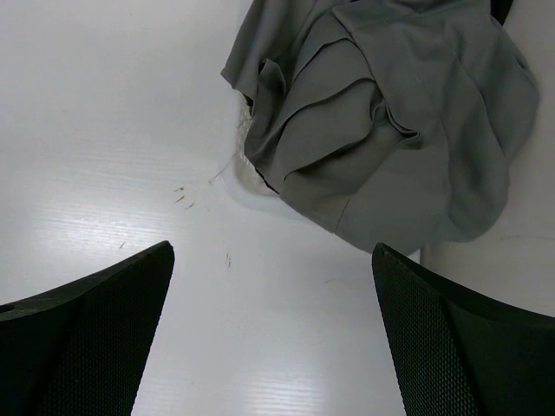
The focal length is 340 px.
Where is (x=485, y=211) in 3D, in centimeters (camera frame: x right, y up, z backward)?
(17.5, -0.5, -29.6)

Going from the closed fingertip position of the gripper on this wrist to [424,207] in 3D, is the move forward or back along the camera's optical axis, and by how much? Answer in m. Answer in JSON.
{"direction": "forward", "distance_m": 0.113}

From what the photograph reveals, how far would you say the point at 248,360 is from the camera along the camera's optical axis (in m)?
0.381

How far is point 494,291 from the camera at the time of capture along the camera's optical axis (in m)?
0.339

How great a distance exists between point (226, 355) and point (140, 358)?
28.8 centimetres

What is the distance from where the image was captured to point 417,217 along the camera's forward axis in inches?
10.18

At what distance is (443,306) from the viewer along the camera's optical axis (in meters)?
0.081

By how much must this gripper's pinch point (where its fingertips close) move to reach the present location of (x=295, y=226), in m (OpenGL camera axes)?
(0.018, -0.006, -0.254)

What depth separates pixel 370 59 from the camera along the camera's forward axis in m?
0.357

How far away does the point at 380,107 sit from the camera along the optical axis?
360mm

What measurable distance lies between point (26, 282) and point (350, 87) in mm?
398

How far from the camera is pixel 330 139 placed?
1.071 ft

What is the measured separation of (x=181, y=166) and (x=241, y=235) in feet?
0.344

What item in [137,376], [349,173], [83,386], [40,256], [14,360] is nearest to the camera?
[14,360]

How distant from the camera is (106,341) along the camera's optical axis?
93 millimetres

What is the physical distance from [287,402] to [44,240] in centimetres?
32.3

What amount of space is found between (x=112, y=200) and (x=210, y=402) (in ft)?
0.816

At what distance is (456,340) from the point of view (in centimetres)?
7.4

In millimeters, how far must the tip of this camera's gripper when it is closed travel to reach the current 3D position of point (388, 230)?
134

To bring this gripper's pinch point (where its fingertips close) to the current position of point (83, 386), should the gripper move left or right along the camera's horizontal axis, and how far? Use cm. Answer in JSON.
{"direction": "left", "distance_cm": 4.4}

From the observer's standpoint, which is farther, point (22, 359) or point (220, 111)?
point (220, 111)

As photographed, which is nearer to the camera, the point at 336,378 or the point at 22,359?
the point at 22,359

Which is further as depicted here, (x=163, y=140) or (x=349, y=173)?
(x=163, y=140)

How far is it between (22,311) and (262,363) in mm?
348

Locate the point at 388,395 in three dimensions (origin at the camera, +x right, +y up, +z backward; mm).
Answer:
(122, -224, -398)

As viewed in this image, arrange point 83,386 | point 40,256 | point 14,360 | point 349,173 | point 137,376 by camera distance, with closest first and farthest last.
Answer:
point 14,360, point 83,386, point 137,376, point 349,173, point 40,256

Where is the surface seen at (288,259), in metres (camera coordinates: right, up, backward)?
(0.004, -0.063, -0.398)
